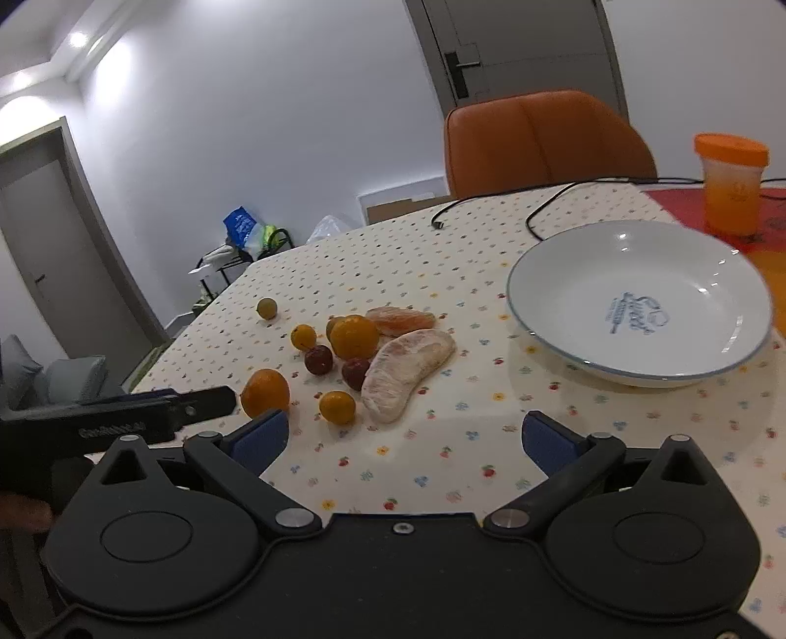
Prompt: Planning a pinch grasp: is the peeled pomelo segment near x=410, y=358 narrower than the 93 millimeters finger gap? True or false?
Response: True.

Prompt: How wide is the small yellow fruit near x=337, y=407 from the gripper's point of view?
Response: 25 millimeters.

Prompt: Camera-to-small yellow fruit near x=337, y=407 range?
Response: 241 millimeters.

